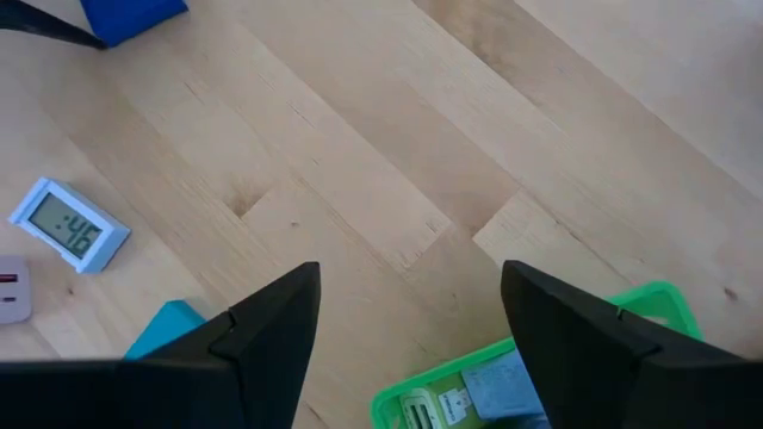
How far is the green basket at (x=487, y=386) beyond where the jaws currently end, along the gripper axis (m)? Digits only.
0.046
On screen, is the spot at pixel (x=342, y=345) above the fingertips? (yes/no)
No
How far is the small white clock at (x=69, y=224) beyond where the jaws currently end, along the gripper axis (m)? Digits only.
0.130
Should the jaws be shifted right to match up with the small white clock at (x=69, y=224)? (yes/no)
No
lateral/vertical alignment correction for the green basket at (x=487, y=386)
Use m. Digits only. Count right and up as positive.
+0.039, -0.084
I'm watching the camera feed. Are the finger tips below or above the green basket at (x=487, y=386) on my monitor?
Above
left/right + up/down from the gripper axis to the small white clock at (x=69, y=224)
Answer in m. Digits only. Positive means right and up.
-0.208, -0.036
